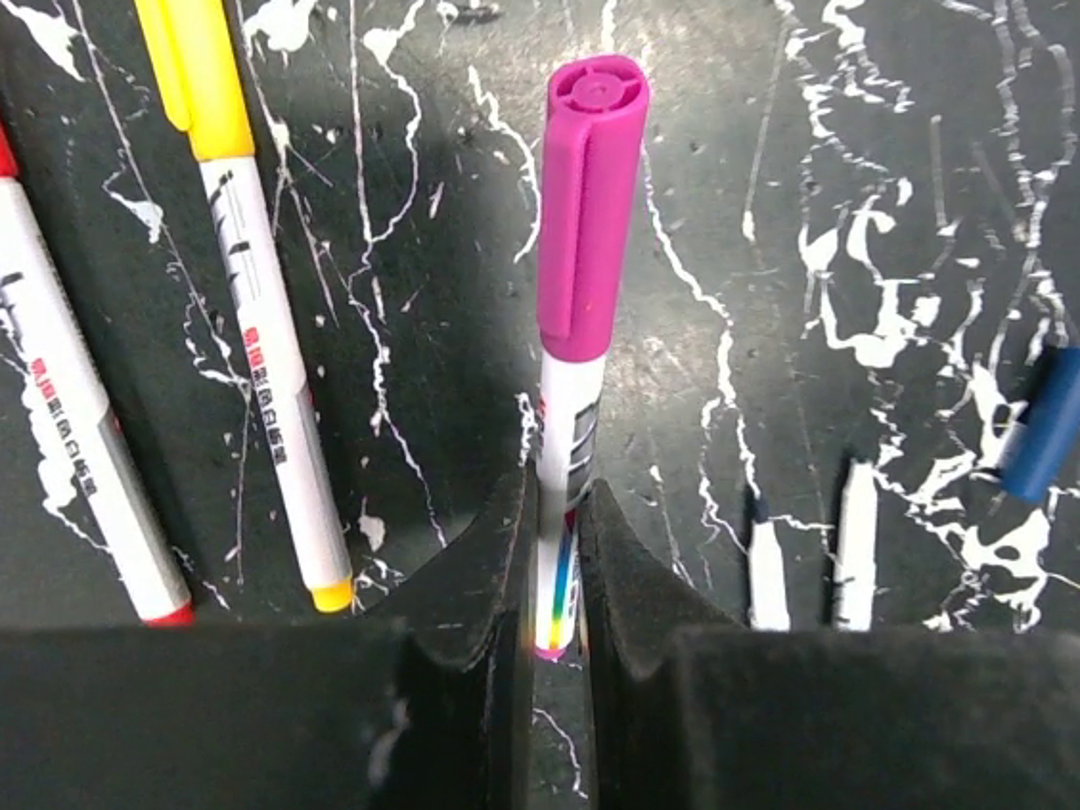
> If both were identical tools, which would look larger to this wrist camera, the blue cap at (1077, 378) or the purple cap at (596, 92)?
the purple cap
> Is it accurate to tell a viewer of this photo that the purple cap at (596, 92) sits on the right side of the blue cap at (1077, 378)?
no
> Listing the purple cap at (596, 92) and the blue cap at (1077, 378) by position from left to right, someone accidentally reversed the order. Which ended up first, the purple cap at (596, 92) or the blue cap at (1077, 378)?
the blue cap
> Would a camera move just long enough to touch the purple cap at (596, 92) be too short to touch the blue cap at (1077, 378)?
yes
